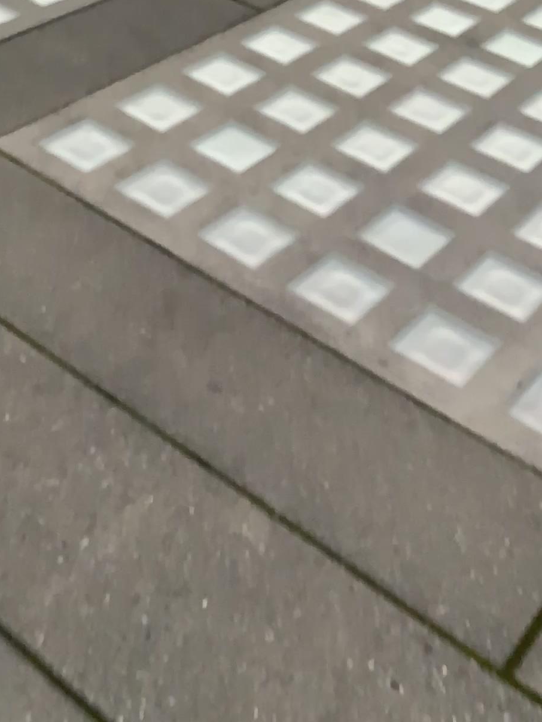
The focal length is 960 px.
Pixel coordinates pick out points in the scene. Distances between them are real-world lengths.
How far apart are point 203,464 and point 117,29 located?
1.73 meters

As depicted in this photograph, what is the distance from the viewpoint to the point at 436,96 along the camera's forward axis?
280 cm

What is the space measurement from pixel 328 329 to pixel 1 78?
131cm

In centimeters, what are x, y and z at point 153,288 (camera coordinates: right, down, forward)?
(-25, -16, 209)

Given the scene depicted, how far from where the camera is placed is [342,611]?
1.57 m

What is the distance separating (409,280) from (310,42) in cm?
116

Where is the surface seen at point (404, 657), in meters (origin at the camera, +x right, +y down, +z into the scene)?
(0.21, 0.46, 1.52)

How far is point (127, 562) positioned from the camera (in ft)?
5.25

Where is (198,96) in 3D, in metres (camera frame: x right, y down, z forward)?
(-0.21, -0.75, 2.70)

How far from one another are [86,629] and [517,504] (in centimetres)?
78

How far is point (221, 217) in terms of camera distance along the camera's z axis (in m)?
2.30

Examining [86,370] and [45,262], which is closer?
[86,370]

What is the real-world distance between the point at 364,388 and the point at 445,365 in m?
0.19

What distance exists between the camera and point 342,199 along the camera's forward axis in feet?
7.82

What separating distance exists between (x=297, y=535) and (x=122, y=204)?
101cm

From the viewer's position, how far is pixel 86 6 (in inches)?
119

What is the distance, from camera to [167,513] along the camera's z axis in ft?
5.51

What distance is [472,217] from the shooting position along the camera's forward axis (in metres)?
2.37

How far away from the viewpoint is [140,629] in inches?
59.7
